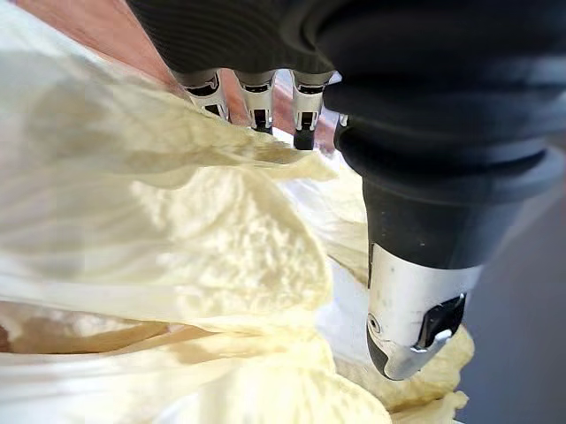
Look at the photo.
Query: Tell me how far into the scene the spot at pixel column 533, row 65 sits, measured from the camera. Answer in cm. Answer in a sentence.
Result: Its depth is about 4.2cm.
Query: In this picture, how far from the camera is the spot at pixel column 443, row 329? Answer in cm. Tell me briefly.
Result: Maybe 8.7cm.
Query: Tell me how far it is between the spot at pixel column 482, row 215 and the spot at pixel column 225, row 48. Answer in cm. Tell me briefly.
Result: Around 7.9cm, point to point.
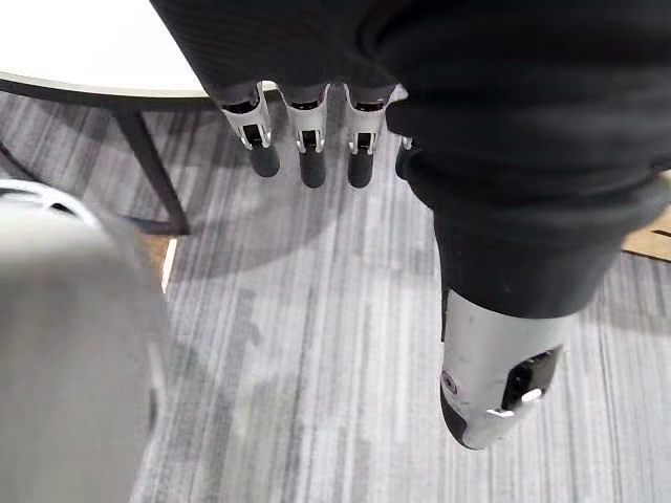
Query: Tell me how far into the scene the spot at pixel column 369, row 452 sits, measured from the camera. Answer in cm. Answer in a sentence.
Result: Its depth is about 58.2cm.
Query: In this picture, how far from the camera is the spot at pixel column 364, row 352? Answer in cm. Tell me briefly.
Result: Maybe 62.6cm.
Query: Tell me how far it is between the spot at pixel column 364, row 352 and the spot at pixel column 286, row 34. Answer in cm. Tell me briefly.
Result: Around 60.6cm, point to point.
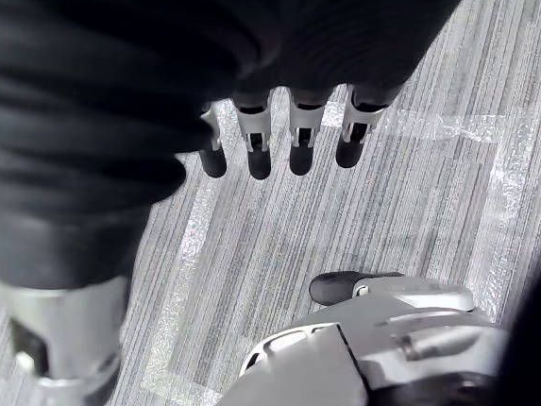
Query: Tell me how far into the scene the spot at pixel column 381, row 199 sits, measured from the camera. Answer in cm. Answer in a sentence.
Result: Its depth is about 60.3cm.
Query: In this picture, how far from the camera is the spot at pixel column 504, row 182? Answer in cm. Tell me briefly.
Result: Maybe 56.8cm.
Query: Tell me how far it is between the spot at pixel column 381, row 199 and the spot at pixel column 316, row 331. Answer in cm. Tell me briefly.
Result: Around 46.9cm, point to point.
